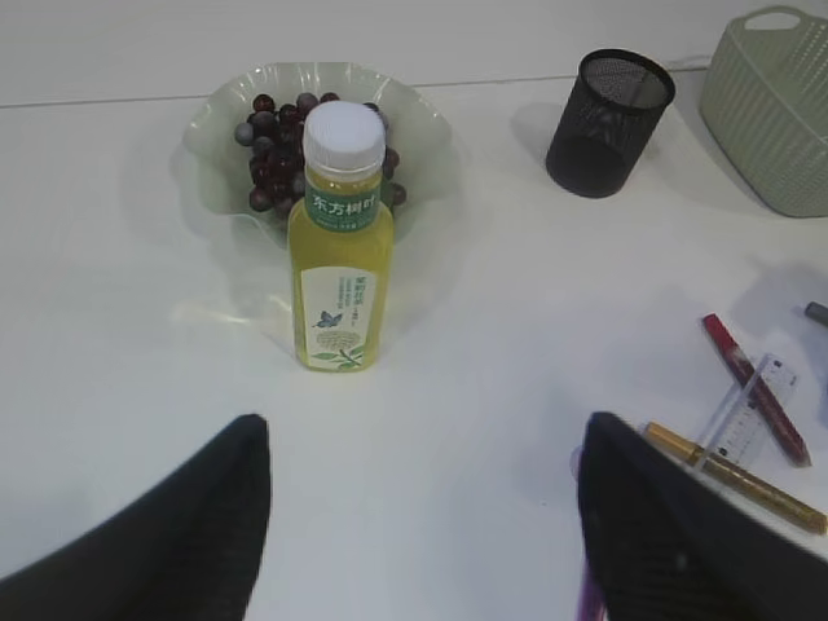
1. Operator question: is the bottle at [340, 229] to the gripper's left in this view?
yep
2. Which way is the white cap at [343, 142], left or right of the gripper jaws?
Confirmed: left.
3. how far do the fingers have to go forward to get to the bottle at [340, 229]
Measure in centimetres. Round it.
23 cm in the pointing direction.
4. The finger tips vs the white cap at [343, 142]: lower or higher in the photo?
The finger tips are lower in the photo.
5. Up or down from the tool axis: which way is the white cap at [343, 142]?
It's up.
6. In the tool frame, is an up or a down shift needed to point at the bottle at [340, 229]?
Move down.
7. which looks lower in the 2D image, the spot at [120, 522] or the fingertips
The spot at [120, 522] is lower in the 2D image.
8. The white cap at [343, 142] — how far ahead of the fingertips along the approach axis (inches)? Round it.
The white cap at [343, 142] is 8 in ahead.
